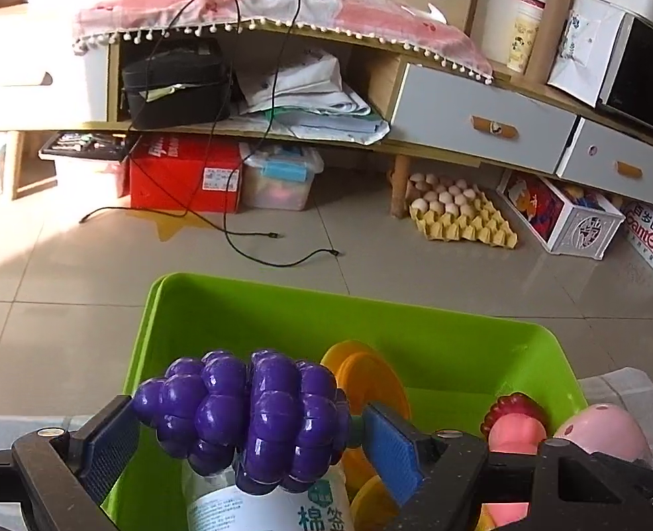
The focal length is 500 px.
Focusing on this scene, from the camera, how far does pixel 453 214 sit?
120.7 cm

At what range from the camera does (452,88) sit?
0.957 meters

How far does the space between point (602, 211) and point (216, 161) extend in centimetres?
104.9

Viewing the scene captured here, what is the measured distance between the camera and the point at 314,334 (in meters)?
0.284

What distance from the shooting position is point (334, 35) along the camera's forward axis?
869 millimetres

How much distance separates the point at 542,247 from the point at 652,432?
3.347 ft

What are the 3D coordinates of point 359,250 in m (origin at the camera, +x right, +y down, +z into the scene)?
(0.069, -0.031, 1.044)

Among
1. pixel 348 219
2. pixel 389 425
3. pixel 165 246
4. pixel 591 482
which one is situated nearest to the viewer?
pixel 591 482

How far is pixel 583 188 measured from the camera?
1285 mm

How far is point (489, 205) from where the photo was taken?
1313 mm

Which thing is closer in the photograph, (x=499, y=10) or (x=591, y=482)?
(x=591, y=482)

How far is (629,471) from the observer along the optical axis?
145mm

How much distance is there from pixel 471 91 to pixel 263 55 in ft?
1.444

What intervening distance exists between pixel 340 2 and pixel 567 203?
2.542 ft

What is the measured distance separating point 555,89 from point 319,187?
0.685m

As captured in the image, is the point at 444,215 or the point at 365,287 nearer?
the point at 365,287

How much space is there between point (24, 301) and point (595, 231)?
1406 millimetres

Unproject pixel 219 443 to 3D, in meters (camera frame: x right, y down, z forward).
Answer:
(-0.028, 0.047, 0.124)

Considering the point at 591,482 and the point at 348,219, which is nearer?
the point at 591,482

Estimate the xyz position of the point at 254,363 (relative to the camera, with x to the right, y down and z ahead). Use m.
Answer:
(-0.021, 0.029, 0.142)

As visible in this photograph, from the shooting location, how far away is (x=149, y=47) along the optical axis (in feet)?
2.650

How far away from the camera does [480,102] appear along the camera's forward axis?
0.989 metres

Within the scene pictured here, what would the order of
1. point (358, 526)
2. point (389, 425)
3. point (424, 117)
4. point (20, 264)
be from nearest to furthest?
point (389, 425)
point (358, 526)
point (20, 264)
point (424, 117)
